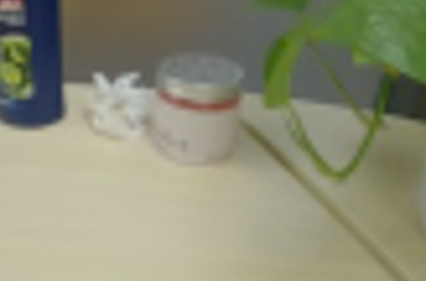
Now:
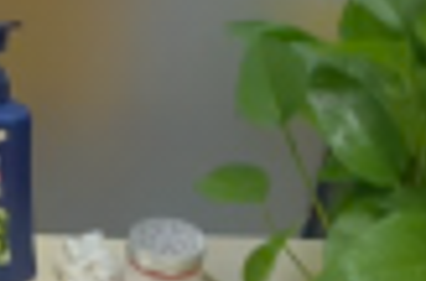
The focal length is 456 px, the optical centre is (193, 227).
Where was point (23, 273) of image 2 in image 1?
[49, 112]
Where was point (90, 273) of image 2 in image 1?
[119, 111]
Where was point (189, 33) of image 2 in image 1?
out of view
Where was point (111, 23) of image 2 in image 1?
out of view
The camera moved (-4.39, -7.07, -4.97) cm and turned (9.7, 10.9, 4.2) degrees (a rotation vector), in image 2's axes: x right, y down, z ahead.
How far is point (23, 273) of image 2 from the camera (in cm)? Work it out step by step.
Match in image 1: (49, 112)
Lens distortion: too large to triangulate
Depth ≈ 41.1 cm
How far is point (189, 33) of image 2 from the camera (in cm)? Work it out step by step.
Match in image 1: out of view, so can't triangulate
Depth ≈ 50.7 cm
